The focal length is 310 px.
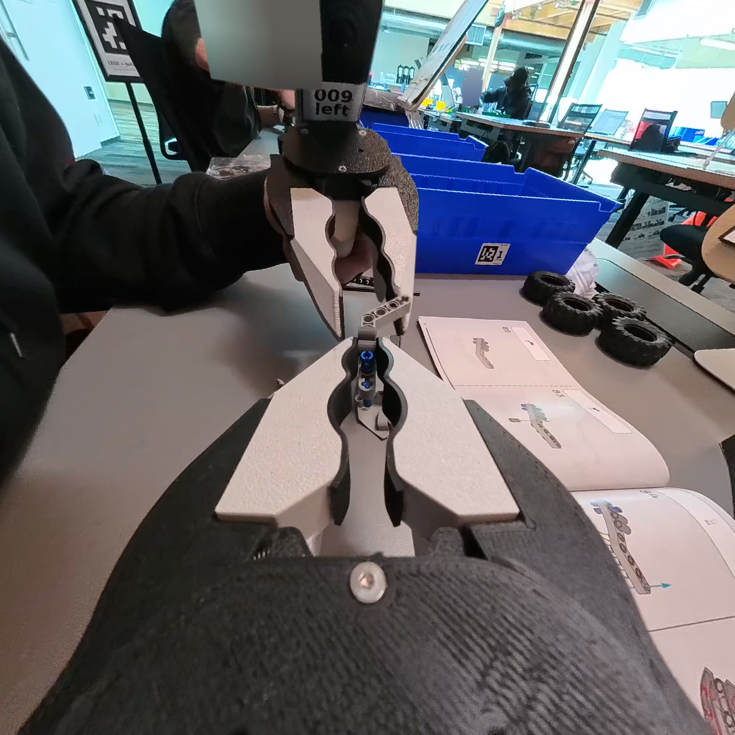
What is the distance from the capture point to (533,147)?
2.854 meters

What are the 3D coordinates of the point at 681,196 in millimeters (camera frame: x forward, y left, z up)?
(1470, -1495, 815)

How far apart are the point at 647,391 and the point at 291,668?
35.8 cm

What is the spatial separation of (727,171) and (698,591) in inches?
80.89

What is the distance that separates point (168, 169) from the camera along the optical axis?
3053mm

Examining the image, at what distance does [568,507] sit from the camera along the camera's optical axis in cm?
6.5

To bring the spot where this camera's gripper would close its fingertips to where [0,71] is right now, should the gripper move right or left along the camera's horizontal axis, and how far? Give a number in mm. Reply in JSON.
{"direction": "left", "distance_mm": 243}

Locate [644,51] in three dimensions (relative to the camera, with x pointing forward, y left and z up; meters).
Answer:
(4.298, -3.866, 4.410)

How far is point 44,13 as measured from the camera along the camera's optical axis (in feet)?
9.335

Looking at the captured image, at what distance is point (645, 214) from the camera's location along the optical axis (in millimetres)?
2042

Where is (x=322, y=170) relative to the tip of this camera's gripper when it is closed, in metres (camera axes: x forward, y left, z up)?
(0.042, 0.029, 0.110)

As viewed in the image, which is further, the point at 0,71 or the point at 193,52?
the point at 193,52

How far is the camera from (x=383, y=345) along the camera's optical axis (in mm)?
124

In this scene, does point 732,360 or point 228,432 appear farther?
point 732,360

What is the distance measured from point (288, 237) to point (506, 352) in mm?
225

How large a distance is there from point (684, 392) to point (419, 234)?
12.10 inches

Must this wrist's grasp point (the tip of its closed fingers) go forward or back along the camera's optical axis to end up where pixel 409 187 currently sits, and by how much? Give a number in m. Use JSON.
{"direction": "forward", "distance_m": 0.054}

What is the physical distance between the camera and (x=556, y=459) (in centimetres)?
19.5

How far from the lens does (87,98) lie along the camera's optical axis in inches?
130.55

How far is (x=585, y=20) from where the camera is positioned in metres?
3.393

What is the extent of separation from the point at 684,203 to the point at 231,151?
2010mm

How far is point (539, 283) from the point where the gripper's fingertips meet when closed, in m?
0.315

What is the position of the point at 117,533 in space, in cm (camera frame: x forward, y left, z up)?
(15.4, 12.5, -8.3)

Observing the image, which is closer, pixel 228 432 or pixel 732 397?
pixel 228 432

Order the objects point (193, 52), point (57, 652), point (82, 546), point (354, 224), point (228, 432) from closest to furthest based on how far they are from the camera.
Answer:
point (228, 432), point (57, 652), point (82, 546), point (354, 224), point (193, 52)

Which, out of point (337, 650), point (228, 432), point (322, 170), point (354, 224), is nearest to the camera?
point (337, 650)

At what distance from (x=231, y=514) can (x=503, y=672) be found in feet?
0.171
